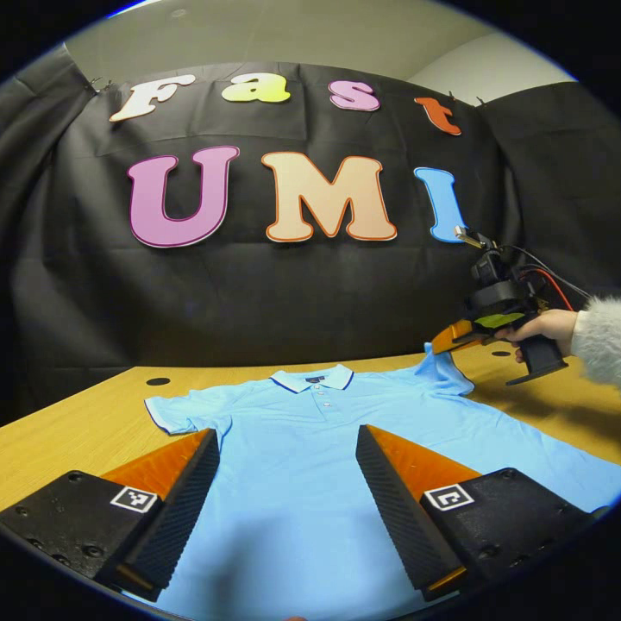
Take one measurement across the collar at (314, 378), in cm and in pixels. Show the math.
True size ≈ 14.2 cm
Endpoints: (275, 381), (352, 376)
Apparent size = sqrt((352 - 275)^2 + (381 - 376)^2) = 77 px
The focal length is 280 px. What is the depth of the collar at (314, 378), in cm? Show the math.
Depth = focal length * true size / apparent size = 280 * 14.2 / 77 = 51.6 cm
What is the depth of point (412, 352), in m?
0.676
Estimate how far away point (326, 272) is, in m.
0.649
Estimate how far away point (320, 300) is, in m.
0.653
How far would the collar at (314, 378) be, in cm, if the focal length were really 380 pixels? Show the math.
Depth = focal length * true size / apparent size = 380 * 14.2 / 77 = 70.1 cm
